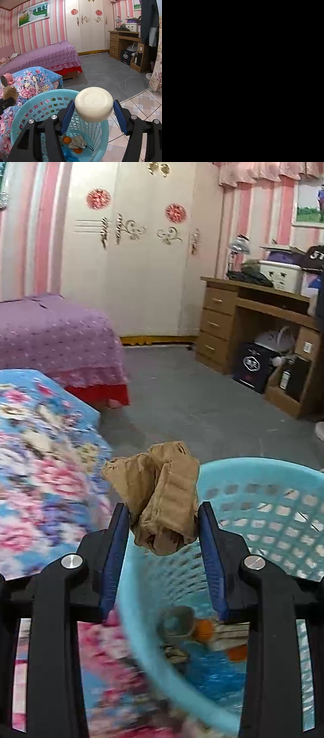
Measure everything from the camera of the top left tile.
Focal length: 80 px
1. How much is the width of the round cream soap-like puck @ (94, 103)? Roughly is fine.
It's about 0.06 m across.
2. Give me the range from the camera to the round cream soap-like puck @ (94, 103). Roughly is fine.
The camera is 0.11 m from the round cream soap-like puck @ (94, 103).
